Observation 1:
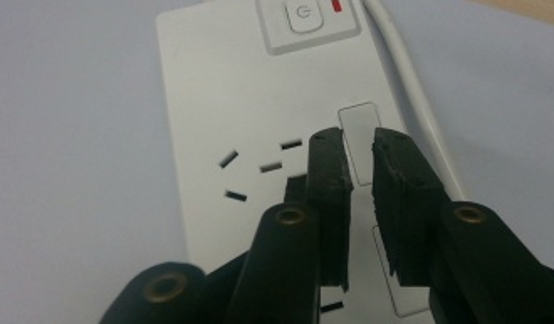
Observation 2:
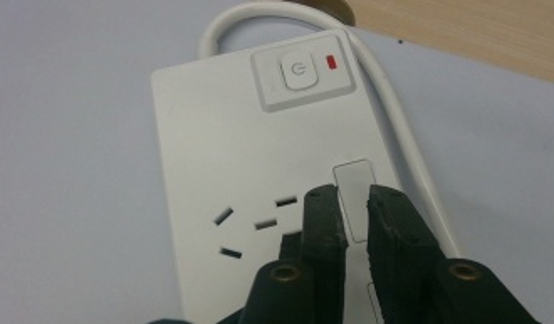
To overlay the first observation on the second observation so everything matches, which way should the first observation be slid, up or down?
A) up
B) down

B) down

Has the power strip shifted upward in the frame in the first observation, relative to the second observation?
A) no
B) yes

B) yes

